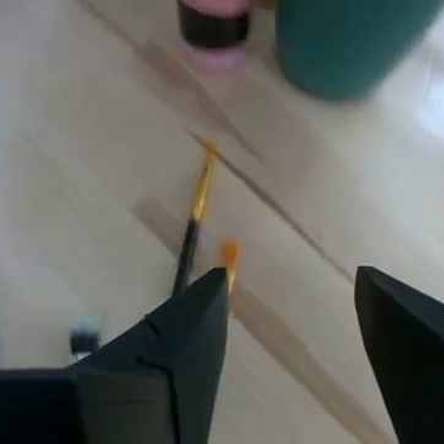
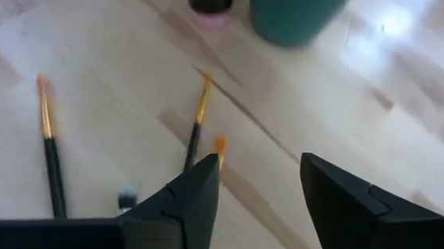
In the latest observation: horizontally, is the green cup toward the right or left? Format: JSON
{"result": "right"}
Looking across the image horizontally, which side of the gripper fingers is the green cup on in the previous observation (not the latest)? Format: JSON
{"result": "right"}
